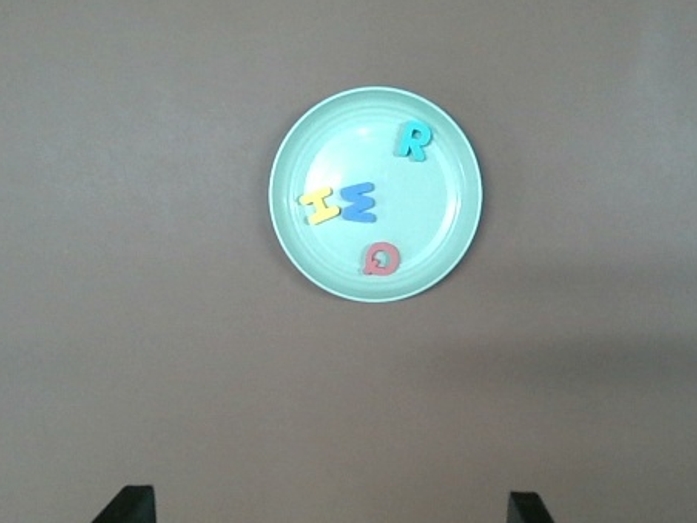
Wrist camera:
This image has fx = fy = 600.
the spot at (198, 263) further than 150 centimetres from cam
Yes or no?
no

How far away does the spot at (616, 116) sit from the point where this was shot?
It's roughly 57.3 centimetres from the lens.

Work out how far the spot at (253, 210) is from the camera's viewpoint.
I'd estimate 59.9 centimetres.

